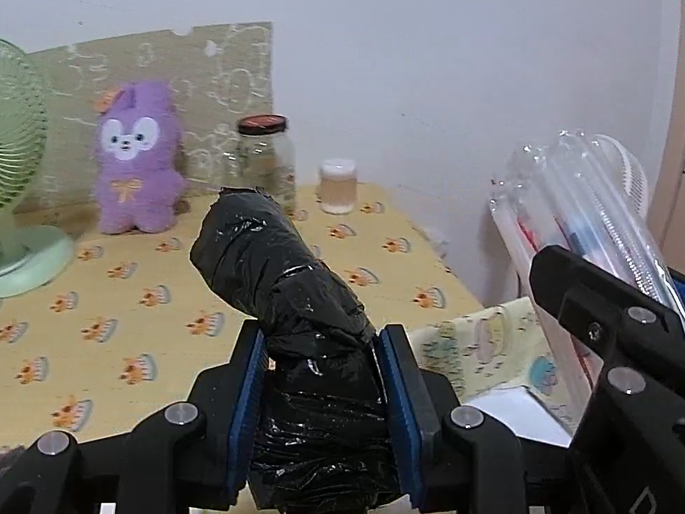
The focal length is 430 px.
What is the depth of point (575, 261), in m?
0.100
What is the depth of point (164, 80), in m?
0.622
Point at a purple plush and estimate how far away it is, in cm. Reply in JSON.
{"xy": [141, 186], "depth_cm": 56.9}
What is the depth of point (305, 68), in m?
0.668
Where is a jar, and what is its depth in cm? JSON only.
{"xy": [265, 151], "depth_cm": 59.1}
